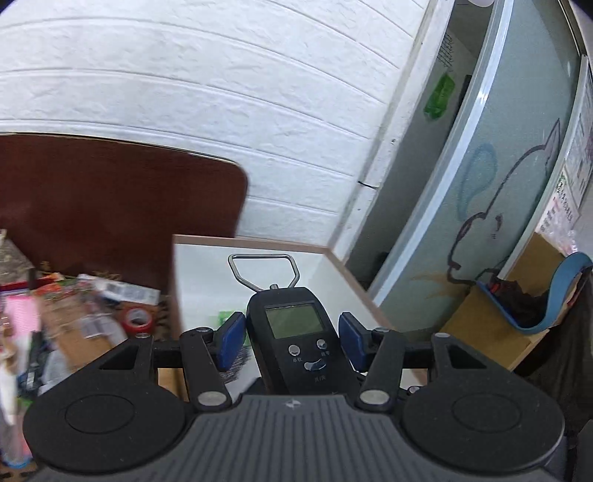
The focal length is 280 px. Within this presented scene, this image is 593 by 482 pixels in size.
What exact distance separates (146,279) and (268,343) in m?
0.34

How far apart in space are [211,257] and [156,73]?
278mm

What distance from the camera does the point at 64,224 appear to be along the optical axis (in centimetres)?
29.5

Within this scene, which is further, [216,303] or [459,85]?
[459,85]

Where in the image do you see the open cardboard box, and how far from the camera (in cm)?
(334, 260), 46.2 cm

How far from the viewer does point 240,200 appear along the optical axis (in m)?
0.38

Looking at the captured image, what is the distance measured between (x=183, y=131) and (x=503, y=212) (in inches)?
36.12

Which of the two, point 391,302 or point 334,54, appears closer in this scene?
point 334,54

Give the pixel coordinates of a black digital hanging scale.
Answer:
(297, 334)

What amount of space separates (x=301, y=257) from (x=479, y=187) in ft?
1.69

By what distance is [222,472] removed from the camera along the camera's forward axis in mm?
37

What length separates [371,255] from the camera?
1.90 metres

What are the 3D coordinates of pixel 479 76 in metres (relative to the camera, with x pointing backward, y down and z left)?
(-0.392, -0.371, -0.395)

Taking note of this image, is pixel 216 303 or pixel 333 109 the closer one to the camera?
pixel 333 109

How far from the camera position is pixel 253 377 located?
0.34 meters

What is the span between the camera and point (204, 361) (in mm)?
78

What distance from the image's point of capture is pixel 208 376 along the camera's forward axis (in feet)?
0.23

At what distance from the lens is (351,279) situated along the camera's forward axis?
425 mm

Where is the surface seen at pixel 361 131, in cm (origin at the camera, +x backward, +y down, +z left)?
(-42.9, -20.4, -11.8)
